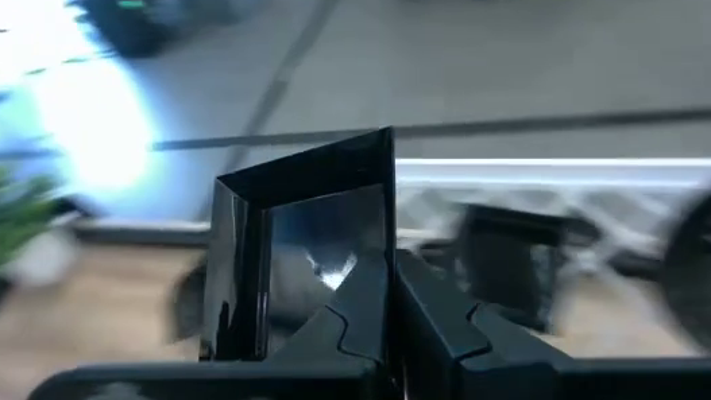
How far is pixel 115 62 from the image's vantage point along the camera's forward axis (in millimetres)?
3474

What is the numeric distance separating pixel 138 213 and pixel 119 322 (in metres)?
1.722

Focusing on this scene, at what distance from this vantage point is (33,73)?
347.6cm

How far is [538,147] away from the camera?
1.587 metres

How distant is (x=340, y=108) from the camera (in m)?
2.123

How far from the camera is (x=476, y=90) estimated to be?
1.899m

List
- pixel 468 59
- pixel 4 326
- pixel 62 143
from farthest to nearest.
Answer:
1. pixel 62 143
2. pixel 468 59
3. pixel 4 326

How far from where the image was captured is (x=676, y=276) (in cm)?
19.1

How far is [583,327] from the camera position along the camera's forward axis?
34.7 centimetres

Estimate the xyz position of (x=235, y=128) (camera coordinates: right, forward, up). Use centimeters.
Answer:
(-62.5, 229.0, 37.3)

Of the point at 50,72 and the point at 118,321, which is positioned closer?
the point at 118,321

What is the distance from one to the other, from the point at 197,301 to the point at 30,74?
13.250ft

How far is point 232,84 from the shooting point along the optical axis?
103.11 inches

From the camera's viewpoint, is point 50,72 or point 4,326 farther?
point 50,72

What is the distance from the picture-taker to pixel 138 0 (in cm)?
319.5

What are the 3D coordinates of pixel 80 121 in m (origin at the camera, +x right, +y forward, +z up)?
(-1.851, 2.935, 0.527)

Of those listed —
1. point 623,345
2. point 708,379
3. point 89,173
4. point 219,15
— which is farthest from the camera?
point 219,15

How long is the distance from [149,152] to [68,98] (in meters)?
1.465

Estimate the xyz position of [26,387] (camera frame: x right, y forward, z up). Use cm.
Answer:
(-36.0, 47.8, -20.5)

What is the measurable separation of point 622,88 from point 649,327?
1.621 meters

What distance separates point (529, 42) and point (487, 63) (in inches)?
8.77

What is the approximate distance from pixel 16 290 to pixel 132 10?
10.497ft

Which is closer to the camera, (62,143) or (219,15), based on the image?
(62,143)
